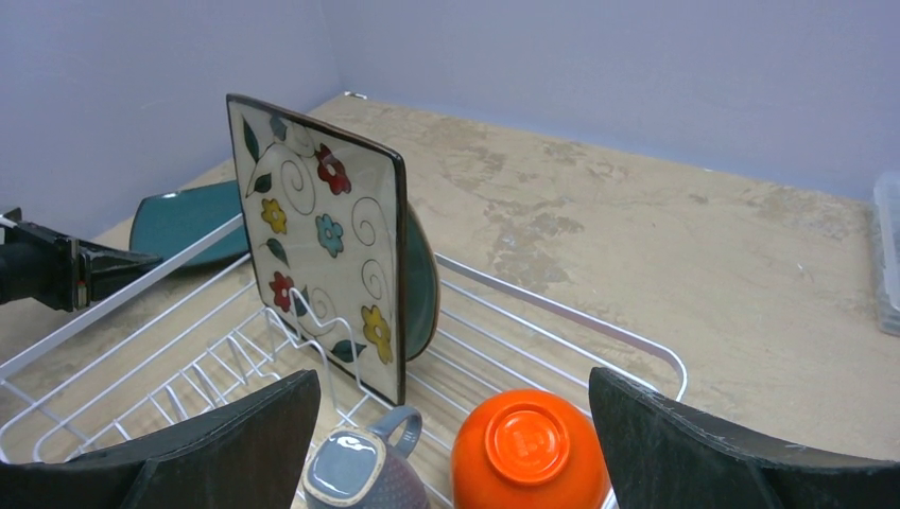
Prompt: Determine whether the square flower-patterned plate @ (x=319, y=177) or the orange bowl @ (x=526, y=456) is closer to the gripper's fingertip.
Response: Pretty sure it's the orange bowl.

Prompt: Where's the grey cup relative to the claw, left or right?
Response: Left, no doubt.

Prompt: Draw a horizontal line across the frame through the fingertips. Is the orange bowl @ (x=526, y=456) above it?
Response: No.

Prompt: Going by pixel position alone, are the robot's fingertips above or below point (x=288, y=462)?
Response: In the photo, the robot's fingertips are above point (x=288, y=462).

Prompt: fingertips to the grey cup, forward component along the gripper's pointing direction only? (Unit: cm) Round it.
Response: About 2 cm, forward only.

